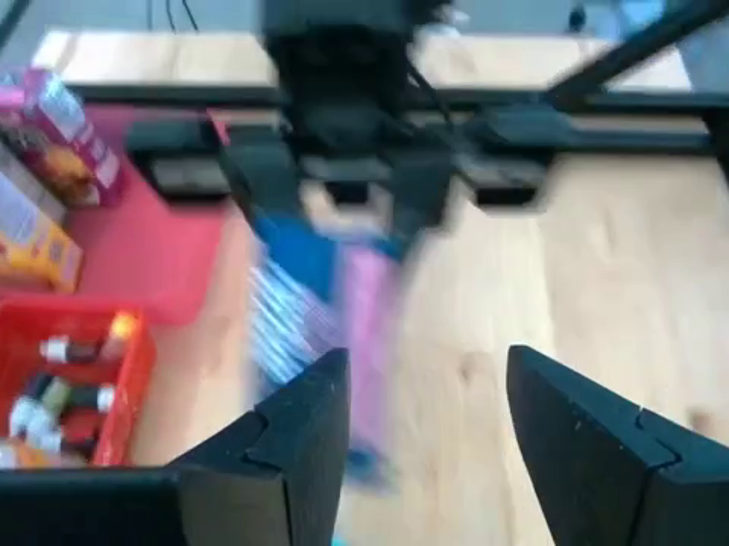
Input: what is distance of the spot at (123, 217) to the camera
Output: Roughly 18.2 in.
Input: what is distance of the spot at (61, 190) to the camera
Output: Roughly 17.6 in.
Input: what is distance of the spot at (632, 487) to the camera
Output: Roughly 2.4 in.
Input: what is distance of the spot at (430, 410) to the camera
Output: Roughly 14.5 in.
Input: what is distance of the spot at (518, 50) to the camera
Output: Roughly 21.8 in.
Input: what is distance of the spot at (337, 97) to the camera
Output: Roughly 8.0 in.
